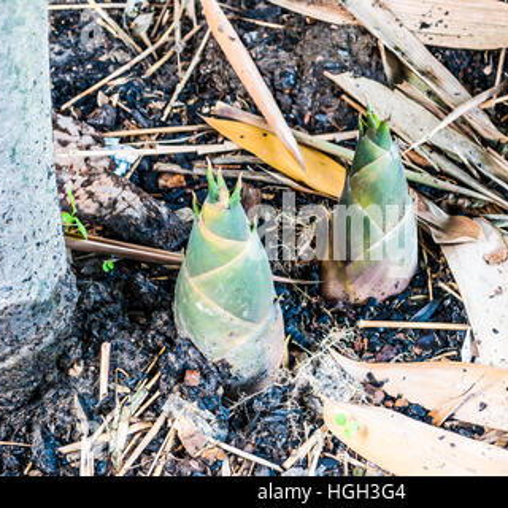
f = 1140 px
The segment joining the twig @ [116, 73] and the small green sprout @ [73, 218] has a length of 4.9 inches.
Out of the green bamboo shoot @ [229, 291] and the twig @ [116, 73], the one further from the camera is the twig.
In the real world, the longest dimension of the twig @ [116, 73] is about 3.3 inches.
The estimate for the length of the small green sprout @ [73, 218] is 1.1 inches.
